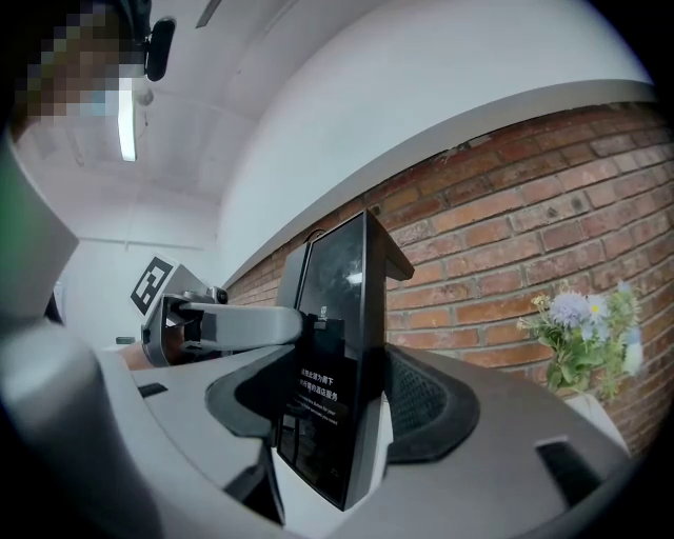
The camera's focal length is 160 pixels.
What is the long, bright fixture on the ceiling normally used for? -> Lighting the room
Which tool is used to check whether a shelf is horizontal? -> A spirit level
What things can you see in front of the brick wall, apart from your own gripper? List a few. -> A black device with a screen, a bunch of flowers, a black-and-white marker
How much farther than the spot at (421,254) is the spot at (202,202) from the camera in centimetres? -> 174.7 centimetres behind.
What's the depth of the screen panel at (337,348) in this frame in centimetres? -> 10.3 centimetres.
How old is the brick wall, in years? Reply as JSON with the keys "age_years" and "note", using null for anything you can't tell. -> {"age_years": null, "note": "The wall's age can't be told from the photo."}
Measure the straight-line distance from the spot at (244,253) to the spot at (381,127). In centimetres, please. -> The distance is about 103.8 centimetres.
